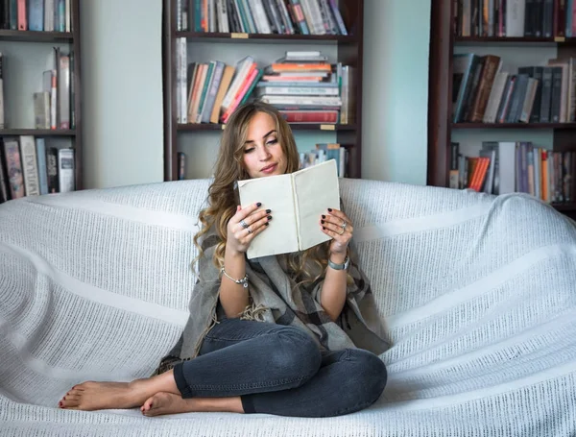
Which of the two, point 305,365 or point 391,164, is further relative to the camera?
point 391,164

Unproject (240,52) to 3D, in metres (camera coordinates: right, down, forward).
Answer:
(-0.19, -0.65, 2.92)

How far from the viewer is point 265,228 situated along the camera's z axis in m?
1.66

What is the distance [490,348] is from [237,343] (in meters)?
0.61

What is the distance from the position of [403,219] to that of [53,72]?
135 cm

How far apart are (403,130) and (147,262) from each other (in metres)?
1.41

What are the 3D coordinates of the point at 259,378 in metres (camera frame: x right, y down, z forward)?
(-0.06, 0.33, 1.51)

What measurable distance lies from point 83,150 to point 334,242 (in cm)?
129

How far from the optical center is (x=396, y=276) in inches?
79.0

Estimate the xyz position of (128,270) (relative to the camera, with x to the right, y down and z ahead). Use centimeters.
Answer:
(-43, 14, 198)

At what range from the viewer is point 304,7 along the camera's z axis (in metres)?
2.76

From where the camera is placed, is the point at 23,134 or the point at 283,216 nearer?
the point at 283,216

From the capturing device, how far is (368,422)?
1438 mm

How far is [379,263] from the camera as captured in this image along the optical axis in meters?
2.02

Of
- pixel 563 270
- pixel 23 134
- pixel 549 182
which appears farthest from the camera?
pixel 549 182

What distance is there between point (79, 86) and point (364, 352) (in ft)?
4.91

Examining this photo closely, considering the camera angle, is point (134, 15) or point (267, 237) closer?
point (267, 237)

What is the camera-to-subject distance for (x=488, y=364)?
171 cm

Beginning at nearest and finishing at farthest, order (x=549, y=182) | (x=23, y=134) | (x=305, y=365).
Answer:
(x=305, y=365) < (x=23, y=134) < (x=549, y=182)

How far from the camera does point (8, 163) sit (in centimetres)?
256

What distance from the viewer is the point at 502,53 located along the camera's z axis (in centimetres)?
312

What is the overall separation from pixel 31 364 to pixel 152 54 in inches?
53.5

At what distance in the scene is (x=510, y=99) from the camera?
9.82ft
